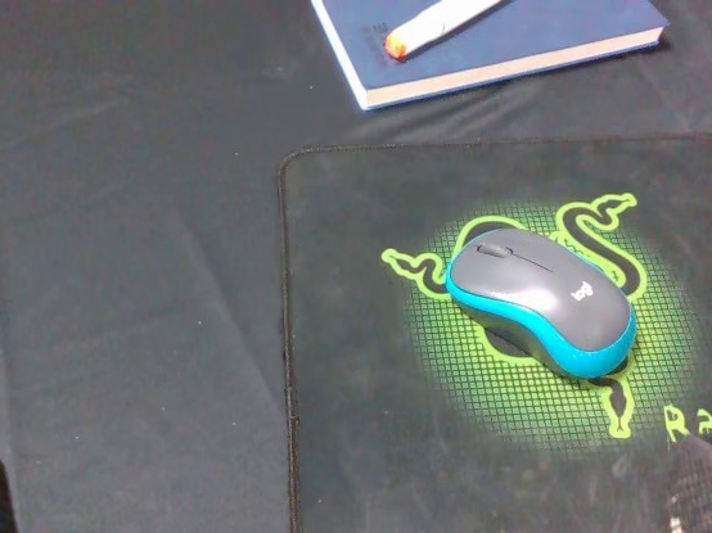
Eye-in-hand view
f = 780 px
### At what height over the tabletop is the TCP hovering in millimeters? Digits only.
223

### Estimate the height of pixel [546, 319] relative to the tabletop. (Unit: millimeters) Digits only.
37

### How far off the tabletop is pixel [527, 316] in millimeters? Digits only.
34

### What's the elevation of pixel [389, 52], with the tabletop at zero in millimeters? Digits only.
19

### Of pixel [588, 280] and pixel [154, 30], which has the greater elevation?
pixel [588, 280]

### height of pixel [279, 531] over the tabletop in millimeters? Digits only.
0

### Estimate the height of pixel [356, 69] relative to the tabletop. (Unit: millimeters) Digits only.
15

